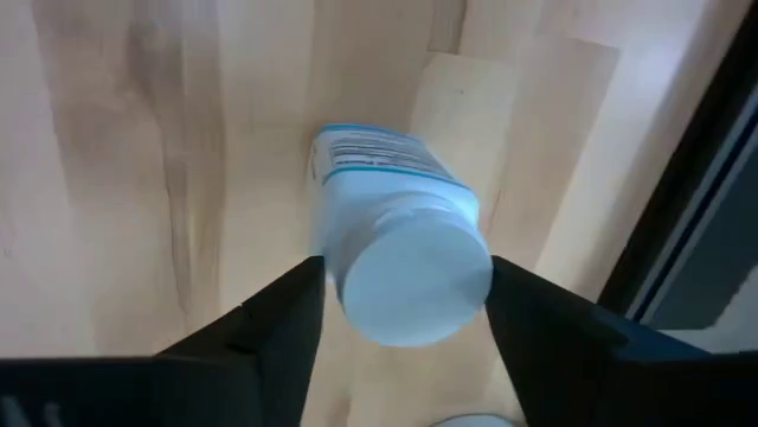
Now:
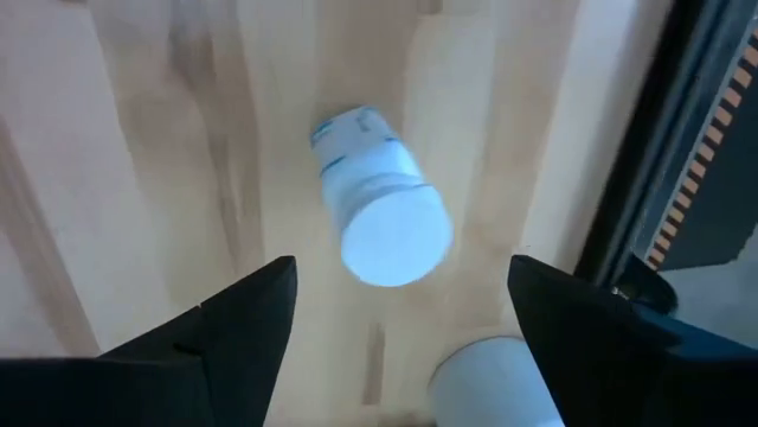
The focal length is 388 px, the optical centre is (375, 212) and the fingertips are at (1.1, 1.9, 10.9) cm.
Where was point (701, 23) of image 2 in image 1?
[750, 102]
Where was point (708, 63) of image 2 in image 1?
[749, 141]
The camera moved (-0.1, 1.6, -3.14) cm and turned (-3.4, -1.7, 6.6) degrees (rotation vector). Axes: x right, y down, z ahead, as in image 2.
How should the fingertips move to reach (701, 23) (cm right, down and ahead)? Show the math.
Same point in image 1: (750, 102)
Lens distortion: small
Corrected for the turn = (750, 102) rotated by (3.4, 1.7, -6.6) degrees = (764, 27)
Disparity in x = 764 - 701 = 63 px
Pixels from centre = 764 - 375 = 389 px
Depth = (focal length * move right - pixels from centre * move ahead) / disparity = (388 * (-0.1) - 389 * (-3.14)) / 63 = (-38.8 - (-1221.46)) / 63 = 1182.66 / 63 = 18.8 cm
Right of the camera: about 16.0 cm
Down from the camera: about -9.2 cm
From the fingertips = (right, down, depth) - fingertips = (16.0, -9.2, 18.8) - (1.1, 1.9, 10.9) = (14.9, -11.1, 7.9) cm
If I closed now, would that point be between the fingertips? no
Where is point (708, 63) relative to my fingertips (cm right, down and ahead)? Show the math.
Same point in image 1: (749, 141)
Lens distortion: small
Corrected for the turn = (749, 141) rotated by (3.4, 1.7, -6.6) degrees = (766, 69)
Disparity in x = 766 - 708 = 58 px
Pixels from centre = 766 - 375 = 391 px
Depth = (focal length * move right - pixels from centre * move ahead) / disparity = (388 * (-0.1) - 391 * (-3.14)) / 58 = (-38.8 - (-1227.74)) / 58 = 1188.94 / 58 = 20.5 cm
Right of the camera: about 17.9 cm
Down from the camera: about -8.0 cm
From the fingertips = (right, down, depth) - fingertips = (17.9, -8.0, 20.5) - (1.1, 1.9, 10.9) = (16.8, -9.9, 9.6) cm
If I closed now, would that point be between the fingertips? no
